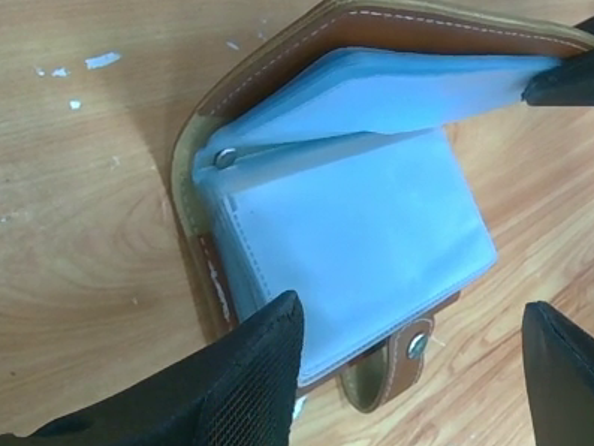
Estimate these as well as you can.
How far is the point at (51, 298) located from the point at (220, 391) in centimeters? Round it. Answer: 8 centimetres.
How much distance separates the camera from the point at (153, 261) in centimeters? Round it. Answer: 18 centimetres.
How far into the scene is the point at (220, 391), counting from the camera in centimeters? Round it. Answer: 10 centimetres.
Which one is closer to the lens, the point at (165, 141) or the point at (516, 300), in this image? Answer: The point at (165, 141).
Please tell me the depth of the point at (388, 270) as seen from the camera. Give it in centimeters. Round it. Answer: 20 centimetres.
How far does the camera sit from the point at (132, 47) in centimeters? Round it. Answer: 17 centimetres.
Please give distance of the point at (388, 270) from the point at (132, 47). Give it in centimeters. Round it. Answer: 9 centimetres.
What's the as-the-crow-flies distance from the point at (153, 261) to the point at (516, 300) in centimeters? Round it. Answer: 18 centimetres.
